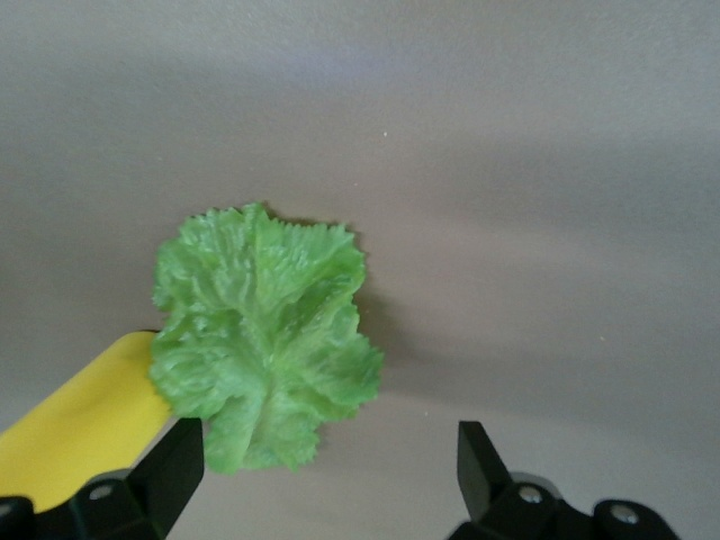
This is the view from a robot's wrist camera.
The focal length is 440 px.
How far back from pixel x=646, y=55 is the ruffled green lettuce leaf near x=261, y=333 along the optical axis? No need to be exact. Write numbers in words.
six centimetres
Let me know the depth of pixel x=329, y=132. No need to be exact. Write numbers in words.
eighteen centimetres
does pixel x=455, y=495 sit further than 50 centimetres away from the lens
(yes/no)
no
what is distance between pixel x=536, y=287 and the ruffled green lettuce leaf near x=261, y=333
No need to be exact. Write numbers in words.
thirteen centimetres
